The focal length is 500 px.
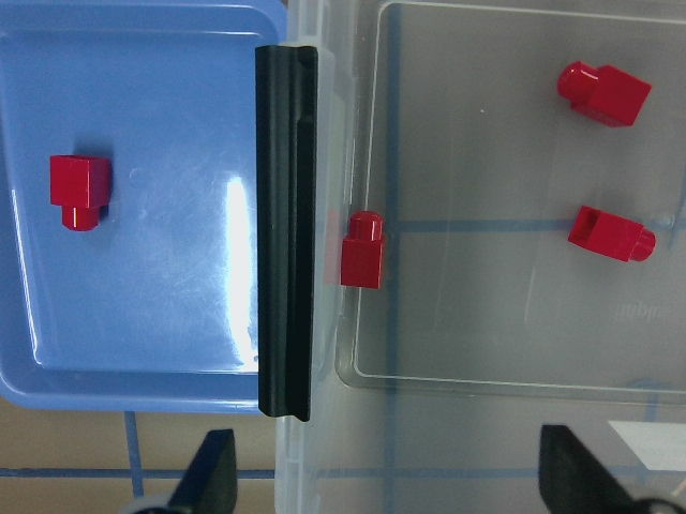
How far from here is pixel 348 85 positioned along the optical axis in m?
0.380

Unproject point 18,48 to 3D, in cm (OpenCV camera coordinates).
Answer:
(-25.3, -16.3, 38.2)

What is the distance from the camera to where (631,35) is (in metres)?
0.376

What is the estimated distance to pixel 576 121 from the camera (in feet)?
1.282

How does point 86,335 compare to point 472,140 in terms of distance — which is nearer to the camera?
point 472,140

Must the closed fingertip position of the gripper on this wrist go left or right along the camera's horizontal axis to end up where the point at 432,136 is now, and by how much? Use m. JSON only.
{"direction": "right", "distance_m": 0.056}

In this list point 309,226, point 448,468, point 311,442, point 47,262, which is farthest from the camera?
point 448,468

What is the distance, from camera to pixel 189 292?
0.427m

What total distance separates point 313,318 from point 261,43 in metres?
0.245

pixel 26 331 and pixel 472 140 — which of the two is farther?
pixel 26 331

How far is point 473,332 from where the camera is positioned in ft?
1.419

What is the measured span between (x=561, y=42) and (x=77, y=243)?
0.420m

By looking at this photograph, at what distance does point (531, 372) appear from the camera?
44.1 centimetres

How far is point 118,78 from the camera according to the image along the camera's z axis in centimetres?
38.7

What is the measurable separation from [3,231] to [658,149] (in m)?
0.534

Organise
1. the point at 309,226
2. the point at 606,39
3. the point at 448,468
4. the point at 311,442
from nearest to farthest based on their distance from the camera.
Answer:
1. the point at 309,226
2. the point at 311,442
3. the point at 606,39
4. the point at 448,468

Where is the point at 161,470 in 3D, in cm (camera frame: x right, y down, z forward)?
(-17.5, 20.1, 47.0)

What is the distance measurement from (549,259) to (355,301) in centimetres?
16.7

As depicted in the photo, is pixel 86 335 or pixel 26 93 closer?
pixel 26 93

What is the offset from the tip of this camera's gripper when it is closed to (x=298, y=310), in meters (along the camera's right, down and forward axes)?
(-0.035, -0.033, 0.079)

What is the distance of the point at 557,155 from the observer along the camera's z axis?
39.7 centimetres

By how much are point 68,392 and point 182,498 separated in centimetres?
37.8

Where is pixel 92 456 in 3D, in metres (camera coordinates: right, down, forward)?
(-0.238, 0.186, 0.467)

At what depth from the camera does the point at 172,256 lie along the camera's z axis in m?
0.420

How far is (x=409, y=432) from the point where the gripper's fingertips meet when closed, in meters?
0.316

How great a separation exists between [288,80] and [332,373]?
11.41 inches

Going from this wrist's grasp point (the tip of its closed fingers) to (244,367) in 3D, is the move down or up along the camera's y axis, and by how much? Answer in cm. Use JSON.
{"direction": "down", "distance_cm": 4.0}
